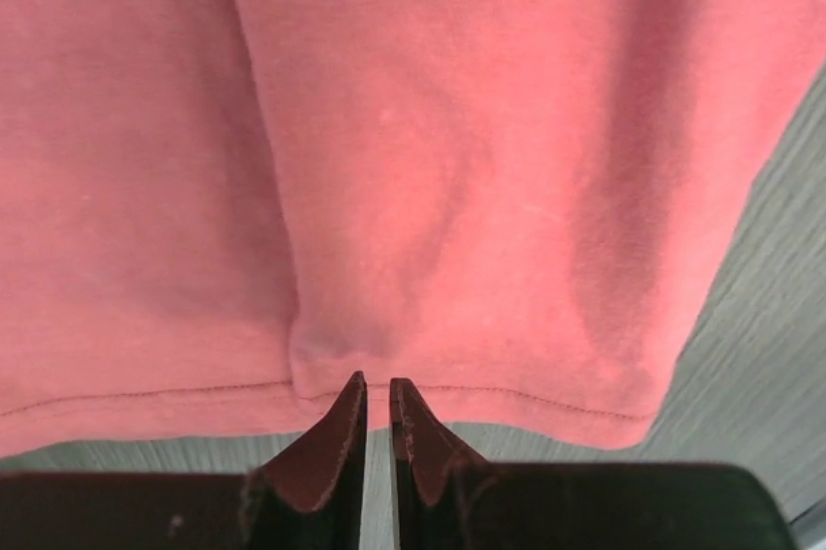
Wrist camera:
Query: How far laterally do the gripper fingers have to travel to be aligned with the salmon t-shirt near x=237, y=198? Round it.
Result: left 3 centimeters
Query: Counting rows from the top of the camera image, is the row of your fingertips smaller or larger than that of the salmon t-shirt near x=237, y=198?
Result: larger
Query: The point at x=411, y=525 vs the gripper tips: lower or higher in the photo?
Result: lower
